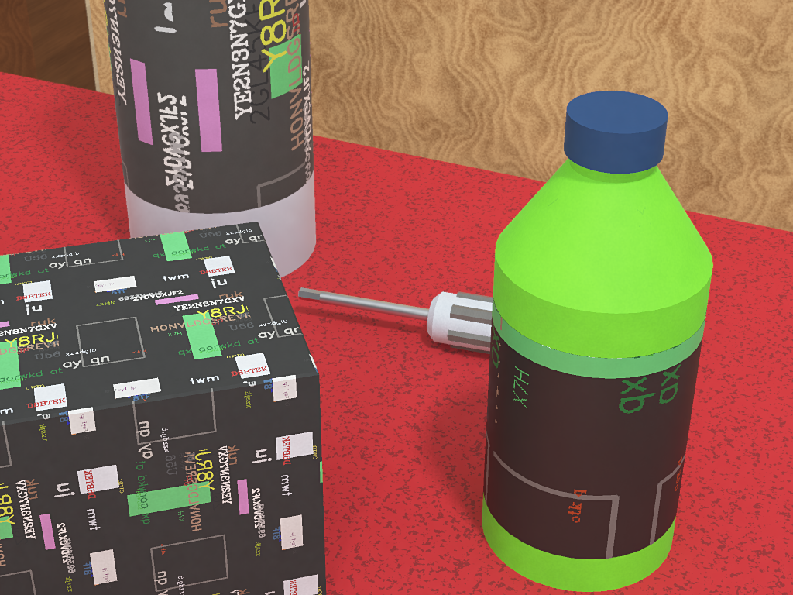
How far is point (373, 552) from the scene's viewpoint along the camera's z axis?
19.30 inches

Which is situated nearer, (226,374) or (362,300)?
(226,374)

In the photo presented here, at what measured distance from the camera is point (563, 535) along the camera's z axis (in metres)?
0.462

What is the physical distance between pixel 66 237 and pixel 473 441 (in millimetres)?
246

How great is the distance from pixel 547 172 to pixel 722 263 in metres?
0.298

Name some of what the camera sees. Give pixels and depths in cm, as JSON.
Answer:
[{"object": "screwdriver", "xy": [443, 318], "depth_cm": 58.4}]

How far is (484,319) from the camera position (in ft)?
1.899

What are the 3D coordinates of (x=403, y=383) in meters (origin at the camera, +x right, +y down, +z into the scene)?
(0.003, 0.035, 0.575)

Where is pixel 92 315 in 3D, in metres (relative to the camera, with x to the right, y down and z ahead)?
(-0.096, 0.006, 0.442)

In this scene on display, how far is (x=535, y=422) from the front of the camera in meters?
0.444

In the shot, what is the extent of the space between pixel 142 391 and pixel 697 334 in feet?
0.561

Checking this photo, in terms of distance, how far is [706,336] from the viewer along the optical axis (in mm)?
604

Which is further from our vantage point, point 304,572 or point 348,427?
point 348,427

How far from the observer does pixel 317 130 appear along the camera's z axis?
1.001m

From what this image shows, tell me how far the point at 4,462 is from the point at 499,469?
0.162 meters

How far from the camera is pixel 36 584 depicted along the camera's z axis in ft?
1.409

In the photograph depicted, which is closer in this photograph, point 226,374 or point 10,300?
point 226,374

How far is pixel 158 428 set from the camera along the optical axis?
1.349 feet
